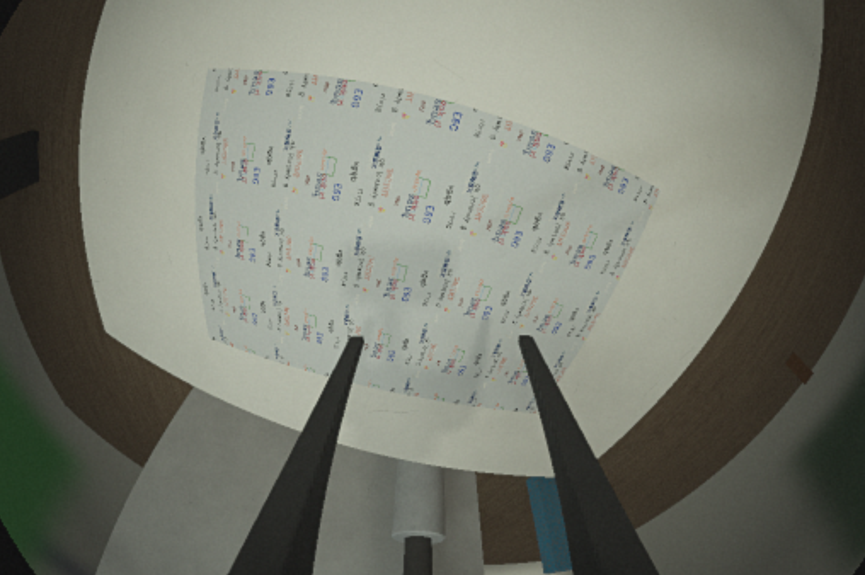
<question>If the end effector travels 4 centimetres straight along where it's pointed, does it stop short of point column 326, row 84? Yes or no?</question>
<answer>Yes</answer>
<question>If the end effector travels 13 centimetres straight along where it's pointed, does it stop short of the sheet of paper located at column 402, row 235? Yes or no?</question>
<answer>No</answer>
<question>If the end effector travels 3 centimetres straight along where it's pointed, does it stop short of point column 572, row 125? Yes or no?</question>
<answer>Yes</answer>
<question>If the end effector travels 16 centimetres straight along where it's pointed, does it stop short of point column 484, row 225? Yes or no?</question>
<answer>No</answer>
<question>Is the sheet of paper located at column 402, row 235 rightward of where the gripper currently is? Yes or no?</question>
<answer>No</answer>
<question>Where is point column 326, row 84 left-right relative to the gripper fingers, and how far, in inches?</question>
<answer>2.4 to the left</answer>
